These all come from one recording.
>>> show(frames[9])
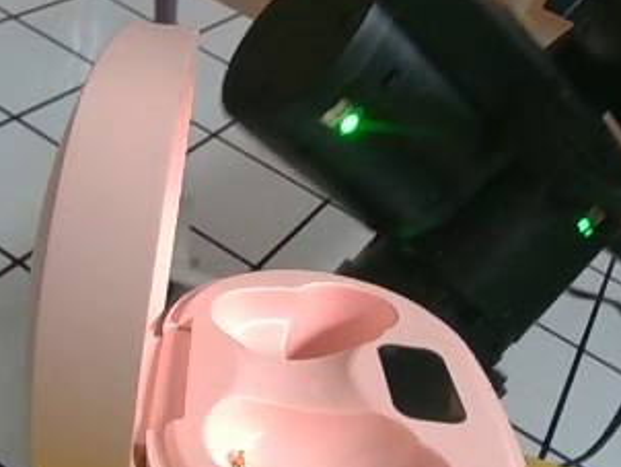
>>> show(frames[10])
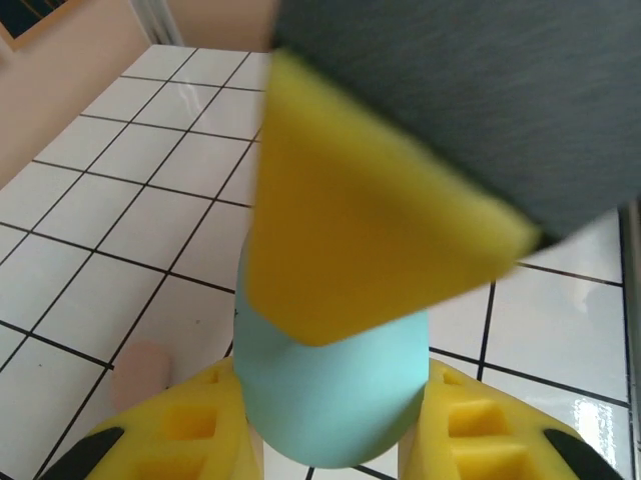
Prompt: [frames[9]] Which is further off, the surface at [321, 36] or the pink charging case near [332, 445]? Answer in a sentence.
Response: The surface at [321, 36] lies farther out.

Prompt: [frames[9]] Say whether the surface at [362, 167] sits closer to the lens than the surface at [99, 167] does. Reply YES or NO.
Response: NO

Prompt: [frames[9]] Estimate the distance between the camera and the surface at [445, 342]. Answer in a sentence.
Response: It's about 10.2cm away.

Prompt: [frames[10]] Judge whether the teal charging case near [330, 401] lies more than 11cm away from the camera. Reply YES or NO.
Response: NO

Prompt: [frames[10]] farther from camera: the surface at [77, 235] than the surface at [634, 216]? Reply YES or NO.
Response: YES

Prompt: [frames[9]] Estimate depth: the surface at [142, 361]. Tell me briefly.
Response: About 7.2cm.

